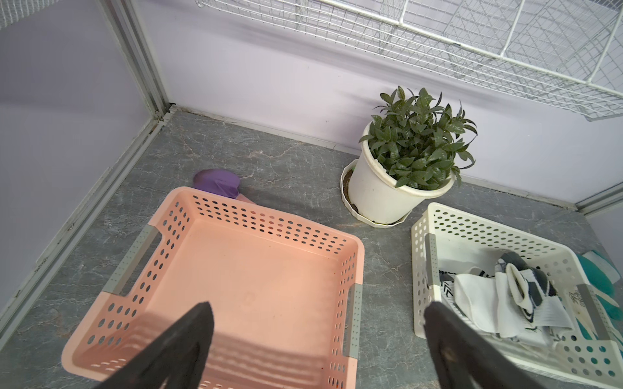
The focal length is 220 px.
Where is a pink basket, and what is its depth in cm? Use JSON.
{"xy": [275, 269], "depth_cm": 36.8}
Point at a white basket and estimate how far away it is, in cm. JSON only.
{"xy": [455, 235], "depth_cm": 46.3}
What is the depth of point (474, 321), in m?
0.334
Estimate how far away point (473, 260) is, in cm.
45.4
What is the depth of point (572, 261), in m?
0.384
